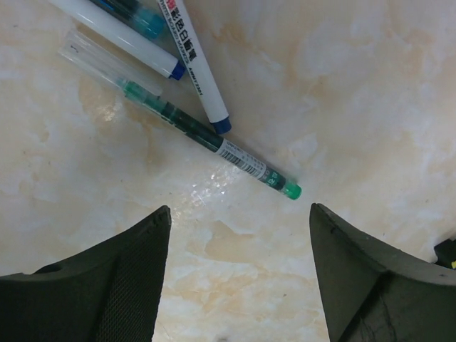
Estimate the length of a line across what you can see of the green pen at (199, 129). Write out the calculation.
Actual size ≈ 14.3 cm
Opposite edges: (65, 40), (299, 196)
Apparent size = sqrt((299 - 65)^2 + (196 - 40)^2) = 281 px
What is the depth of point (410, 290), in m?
0.060
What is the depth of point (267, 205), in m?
0.194
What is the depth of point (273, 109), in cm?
16.7
